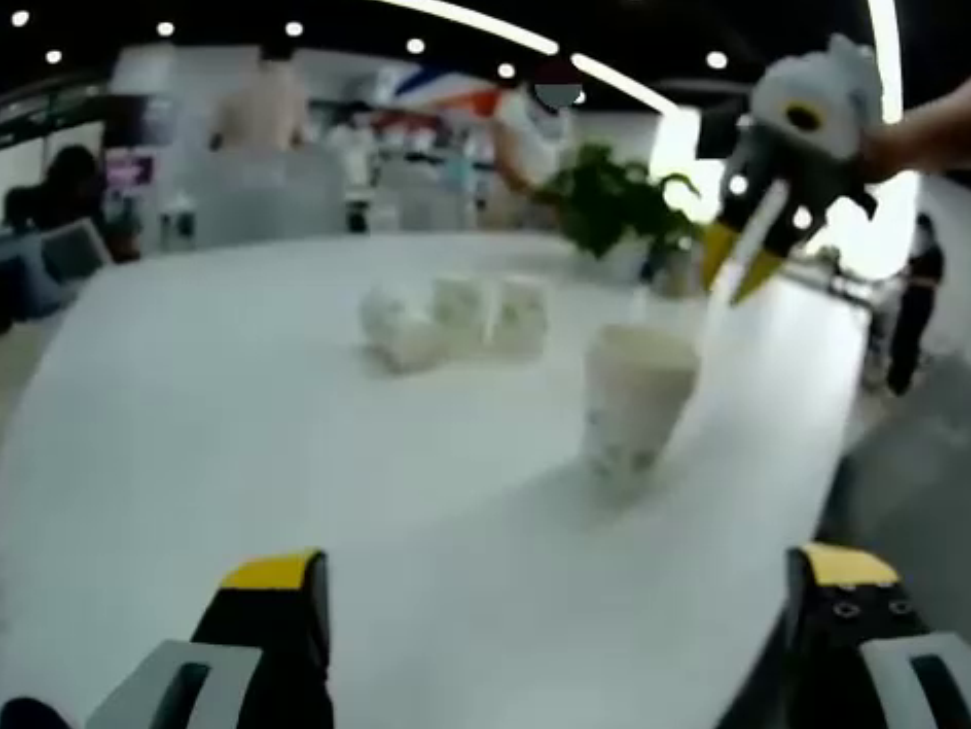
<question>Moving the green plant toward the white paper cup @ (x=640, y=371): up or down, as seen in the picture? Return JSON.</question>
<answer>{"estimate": "down"}</answer>
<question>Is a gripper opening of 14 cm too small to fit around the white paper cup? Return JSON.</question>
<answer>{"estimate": false}</answer>
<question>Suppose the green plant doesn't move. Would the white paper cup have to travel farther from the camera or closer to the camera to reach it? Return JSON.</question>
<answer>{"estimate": "farther"}</answer>
